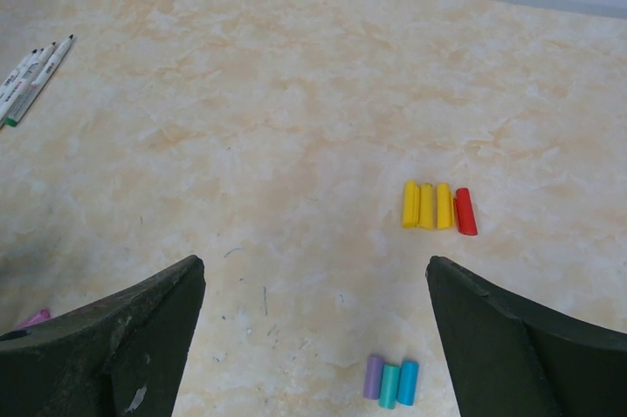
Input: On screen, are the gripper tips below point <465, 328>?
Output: No.
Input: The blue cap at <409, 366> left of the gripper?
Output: No.
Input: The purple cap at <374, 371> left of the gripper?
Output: No.
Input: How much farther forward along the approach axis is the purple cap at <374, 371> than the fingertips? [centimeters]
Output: Around 1.3 centimetres.
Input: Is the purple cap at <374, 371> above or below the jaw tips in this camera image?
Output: Below.
